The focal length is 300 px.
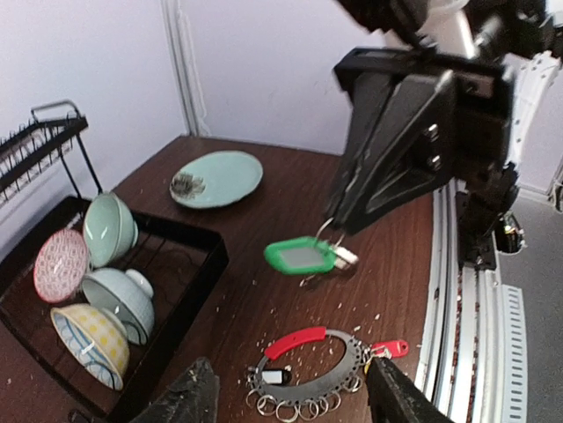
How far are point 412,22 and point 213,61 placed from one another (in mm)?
740

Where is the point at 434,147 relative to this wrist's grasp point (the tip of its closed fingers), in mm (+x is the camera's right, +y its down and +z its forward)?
(69, -88, 36)

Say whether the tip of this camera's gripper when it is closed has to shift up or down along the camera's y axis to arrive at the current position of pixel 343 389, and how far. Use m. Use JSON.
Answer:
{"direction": "down", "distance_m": 0.141}

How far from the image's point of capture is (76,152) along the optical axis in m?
0.52

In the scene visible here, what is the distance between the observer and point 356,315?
1.224ft

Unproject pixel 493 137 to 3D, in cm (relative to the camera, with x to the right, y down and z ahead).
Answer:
(10.2, -4.2, 12.1)

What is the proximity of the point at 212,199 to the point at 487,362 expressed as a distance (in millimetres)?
534

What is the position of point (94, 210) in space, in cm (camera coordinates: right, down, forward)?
(-32.3, -1.7, 41.7)

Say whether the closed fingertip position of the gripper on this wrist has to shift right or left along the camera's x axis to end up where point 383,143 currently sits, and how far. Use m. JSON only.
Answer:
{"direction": "right", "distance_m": 0.039}

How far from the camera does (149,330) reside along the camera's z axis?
304 millimetres

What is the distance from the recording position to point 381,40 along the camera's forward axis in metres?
0.52

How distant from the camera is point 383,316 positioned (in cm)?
36.7

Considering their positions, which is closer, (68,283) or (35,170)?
(68,283)

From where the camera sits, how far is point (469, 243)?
1.439 feet

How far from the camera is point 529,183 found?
552 mm

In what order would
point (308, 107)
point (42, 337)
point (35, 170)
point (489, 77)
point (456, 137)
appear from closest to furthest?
1. point (489, 77)
2. point (456, 137)
3. point (42, 337)
4. point (35, 170)
5. point (308, 107)

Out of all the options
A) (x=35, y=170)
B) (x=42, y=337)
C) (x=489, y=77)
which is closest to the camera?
(x=489, y=77)

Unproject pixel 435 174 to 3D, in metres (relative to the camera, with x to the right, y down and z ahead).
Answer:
(0.076, -0.024, 0.142)

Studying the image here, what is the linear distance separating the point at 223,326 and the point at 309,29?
23.82 inches

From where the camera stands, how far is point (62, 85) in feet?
1.43

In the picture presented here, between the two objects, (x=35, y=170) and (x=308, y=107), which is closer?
(x=35, y=170)

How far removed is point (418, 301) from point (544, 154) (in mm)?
497

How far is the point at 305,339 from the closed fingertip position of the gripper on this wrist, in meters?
0.27

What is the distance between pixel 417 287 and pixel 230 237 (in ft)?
1.01

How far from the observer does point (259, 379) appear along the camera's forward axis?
31.1 cm

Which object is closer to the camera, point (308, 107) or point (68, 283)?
point (68, 283)

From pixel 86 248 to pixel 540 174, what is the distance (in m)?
0.92
